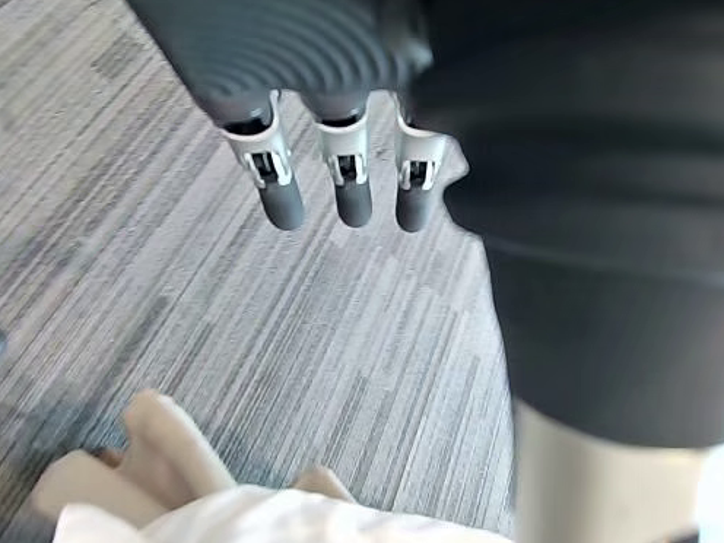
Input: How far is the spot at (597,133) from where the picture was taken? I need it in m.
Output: The camera is 0.054 m from the spot at (597,133).
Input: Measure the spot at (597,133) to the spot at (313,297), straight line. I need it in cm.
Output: Close to 64.4 cm.
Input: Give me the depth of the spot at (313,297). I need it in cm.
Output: The spot at (313,297) sits about 68.7 cm away.
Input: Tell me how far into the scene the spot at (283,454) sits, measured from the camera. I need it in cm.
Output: Around 63.4 cm.
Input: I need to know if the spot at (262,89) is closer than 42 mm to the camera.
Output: no
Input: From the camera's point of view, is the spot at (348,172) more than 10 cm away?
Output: yes
